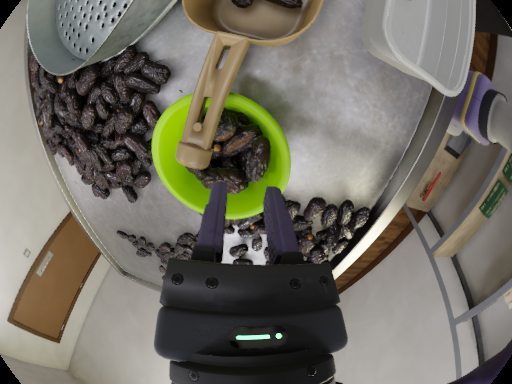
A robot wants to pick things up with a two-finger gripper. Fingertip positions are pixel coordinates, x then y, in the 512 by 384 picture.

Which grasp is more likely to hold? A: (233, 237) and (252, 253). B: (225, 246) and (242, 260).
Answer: A

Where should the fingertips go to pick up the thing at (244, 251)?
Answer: [[227, 238], [249, 255]]

